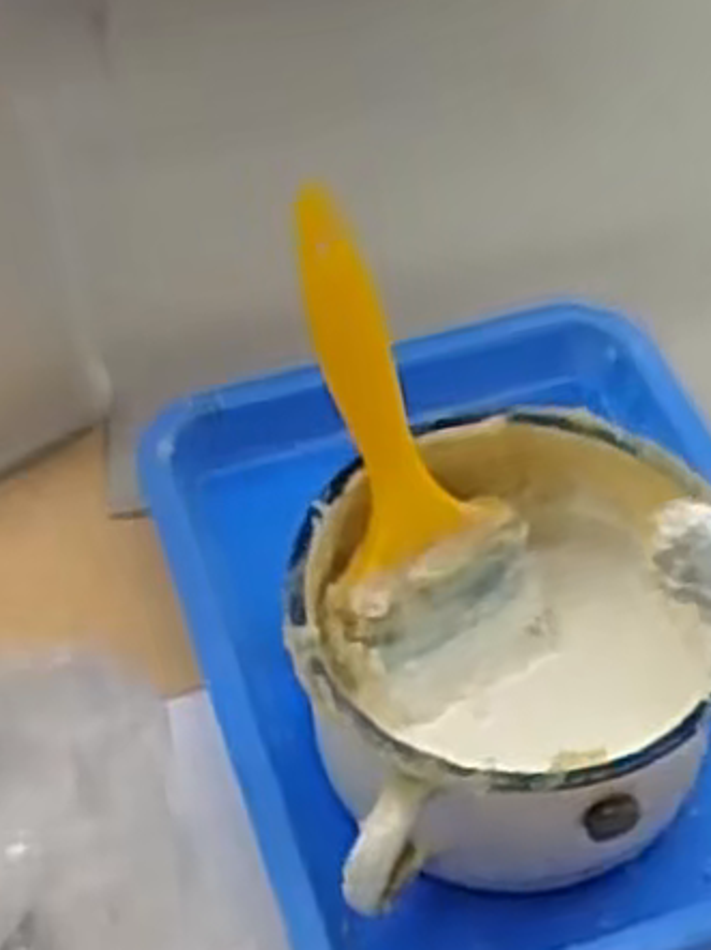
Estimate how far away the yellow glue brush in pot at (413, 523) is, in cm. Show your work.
Endpoints: (312, 181), (354, 690)
Physical size ≈ 17.1 cm
Size in pixels = √((354 − 312)² + (690 − 181)²) = 511 px
Focal length ≈ 1560 px
Distance from the camera = focal length × physical size / size in pixels = 1560 × 17.1 / 511 = 52.2 cm
